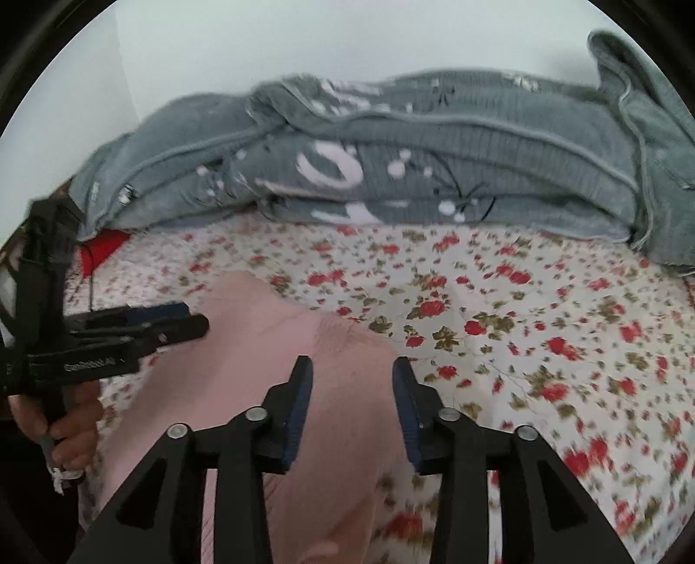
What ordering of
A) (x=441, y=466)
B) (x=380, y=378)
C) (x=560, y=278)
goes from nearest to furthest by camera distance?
(x=441, y=466) → (x=380, y=378) → (x=560, y=278)

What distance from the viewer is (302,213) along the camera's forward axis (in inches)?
15.43

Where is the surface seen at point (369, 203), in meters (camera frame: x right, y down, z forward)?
(0.022, -0.129, 0.355)

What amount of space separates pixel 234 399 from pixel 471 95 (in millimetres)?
462

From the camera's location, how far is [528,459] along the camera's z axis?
0.05m

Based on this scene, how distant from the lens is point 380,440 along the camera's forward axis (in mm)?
146

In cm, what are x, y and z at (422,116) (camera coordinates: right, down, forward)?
(9.0, -23.2, 28.0)

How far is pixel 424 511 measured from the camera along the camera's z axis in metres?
0.11

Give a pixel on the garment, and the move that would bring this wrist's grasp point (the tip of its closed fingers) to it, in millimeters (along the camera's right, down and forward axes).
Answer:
(261, 348), offset (-71, 3, 65)

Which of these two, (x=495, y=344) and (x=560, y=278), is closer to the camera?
(x=495, y=344)

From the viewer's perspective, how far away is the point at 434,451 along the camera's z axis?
0.07m

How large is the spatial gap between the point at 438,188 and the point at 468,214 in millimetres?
51

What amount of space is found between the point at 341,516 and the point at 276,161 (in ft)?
1.35

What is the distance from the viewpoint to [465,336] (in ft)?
0.68

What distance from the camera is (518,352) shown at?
18.2cm

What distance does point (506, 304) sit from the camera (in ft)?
0.72

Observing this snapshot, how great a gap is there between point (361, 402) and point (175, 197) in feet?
1.75

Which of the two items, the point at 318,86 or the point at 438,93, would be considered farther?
the point at 318,86
